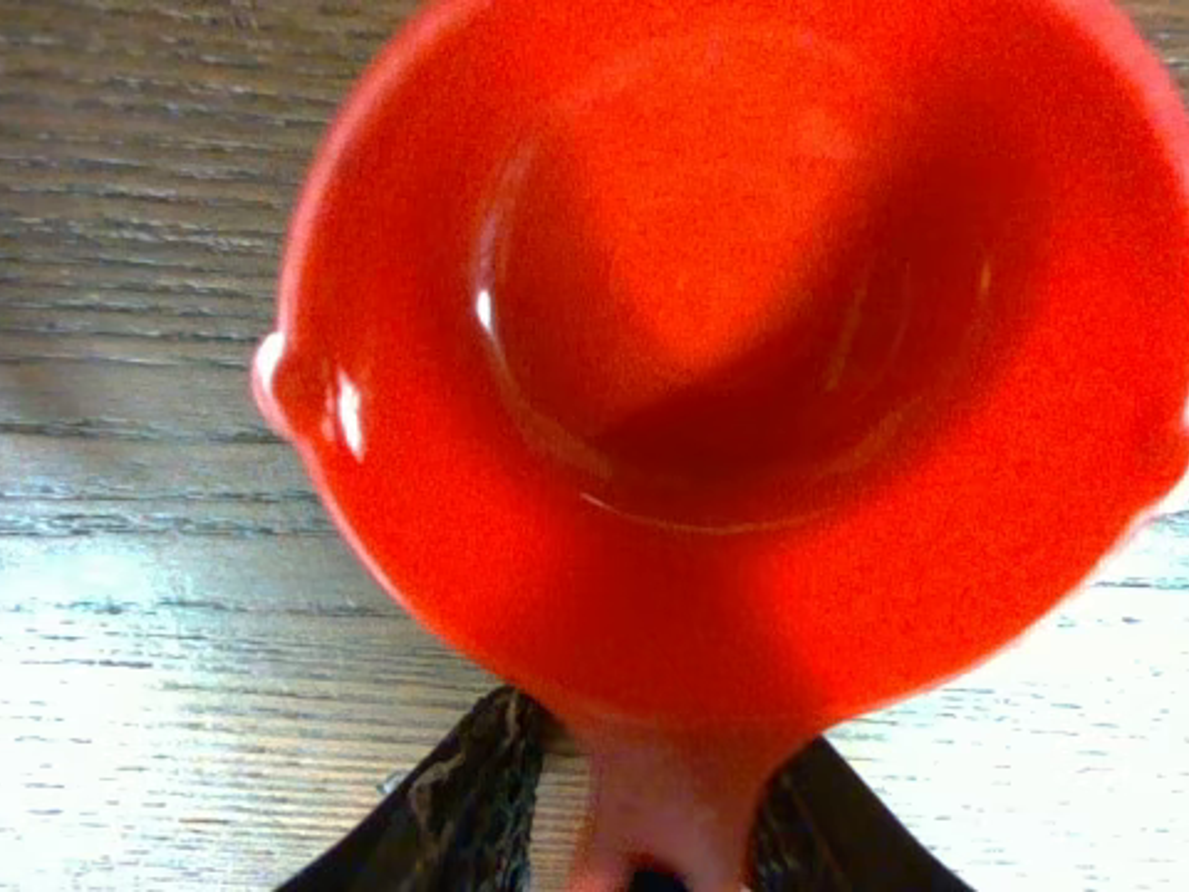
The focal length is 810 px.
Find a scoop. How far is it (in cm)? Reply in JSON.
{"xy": [734, 367], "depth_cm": 8.0}
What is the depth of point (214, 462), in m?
0.08
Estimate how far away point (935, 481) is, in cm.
8.4
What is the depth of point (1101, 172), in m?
0.07
